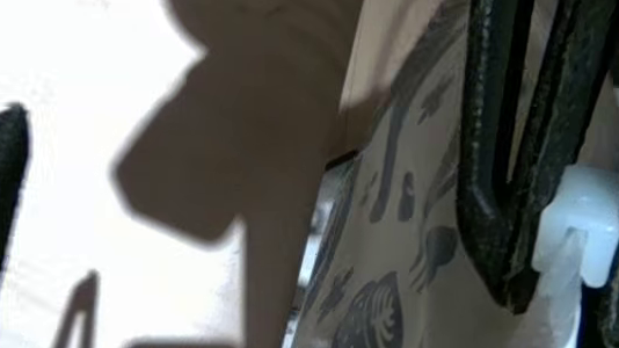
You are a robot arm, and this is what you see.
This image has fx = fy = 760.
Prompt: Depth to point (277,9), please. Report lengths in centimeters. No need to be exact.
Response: about 34 cm

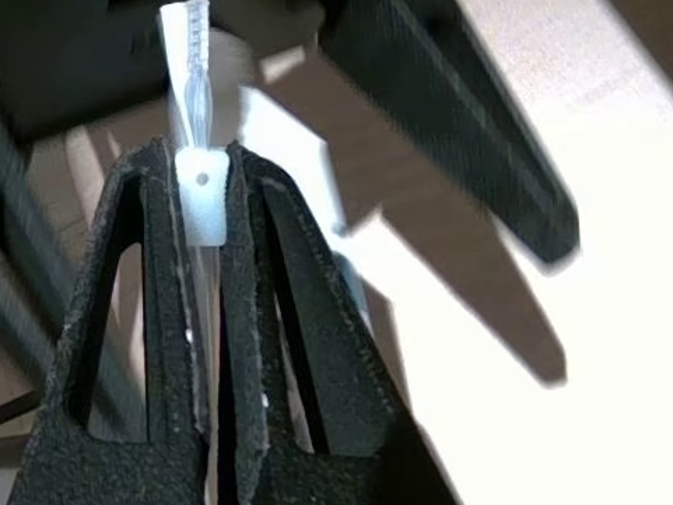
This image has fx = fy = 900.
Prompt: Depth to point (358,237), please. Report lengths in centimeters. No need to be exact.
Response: about 32 cm

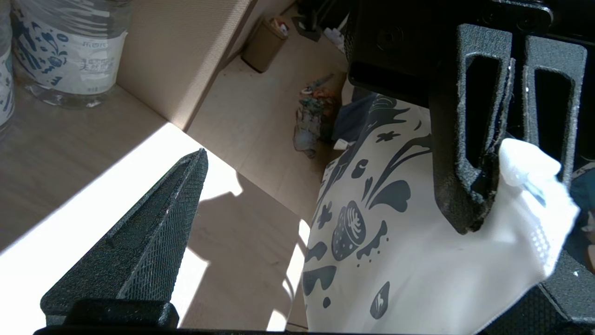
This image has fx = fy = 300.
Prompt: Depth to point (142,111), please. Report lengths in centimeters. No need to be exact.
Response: about 29 cm

